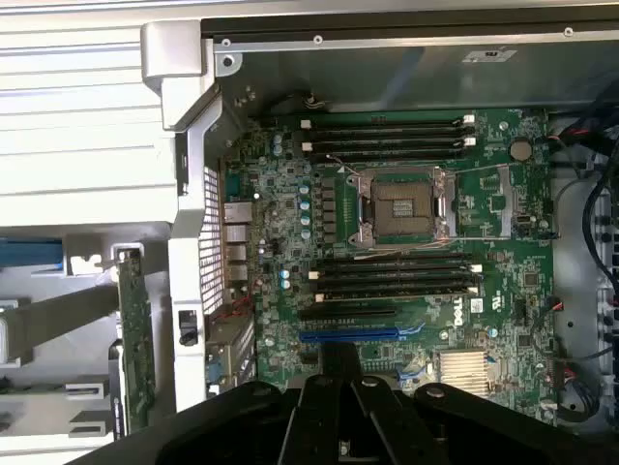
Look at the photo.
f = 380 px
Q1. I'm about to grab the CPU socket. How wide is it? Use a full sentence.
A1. Measured across, the CPU socket comes to 8.1 cm.

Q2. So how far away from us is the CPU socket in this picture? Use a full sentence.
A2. The z-distance from the camera to the CPU socket is 35.4 cm.

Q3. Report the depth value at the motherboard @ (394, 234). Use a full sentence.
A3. The motherboard @ (394, 234) appears at a camera distance of 35.3 cm.

